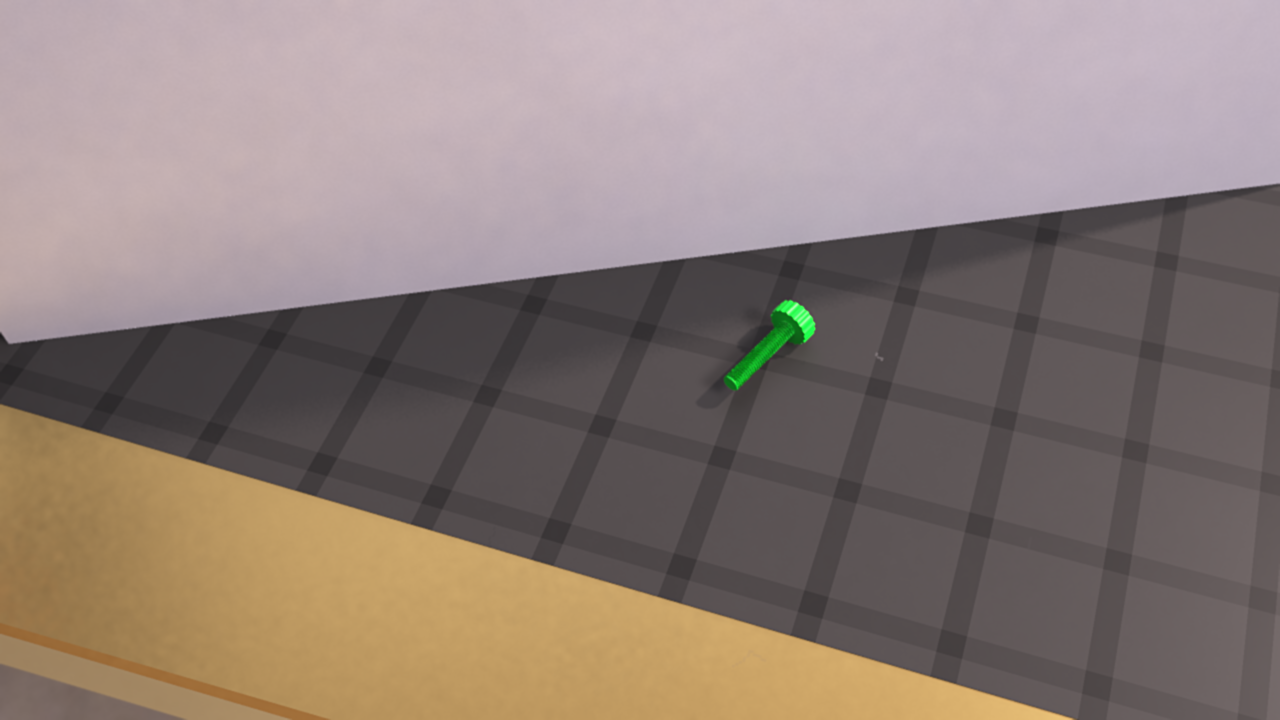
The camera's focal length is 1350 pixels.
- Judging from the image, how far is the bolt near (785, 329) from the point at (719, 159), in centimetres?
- 4.9 centimeters
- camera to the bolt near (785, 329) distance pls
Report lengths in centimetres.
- 36.5 centimeters
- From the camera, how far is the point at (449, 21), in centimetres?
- 31.7 centimeters
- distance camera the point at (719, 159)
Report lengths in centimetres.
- 36.3 centimeters
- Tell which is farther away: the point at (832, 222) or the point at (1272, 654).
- The point at (832, 222)
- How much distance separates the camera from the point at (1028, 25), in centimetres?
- 33.8 centimeters
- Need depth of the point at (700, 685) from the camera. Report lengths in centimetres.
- 31.5 centimeters
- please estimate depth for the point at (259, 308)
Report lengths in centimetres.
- 38.9 centimeters
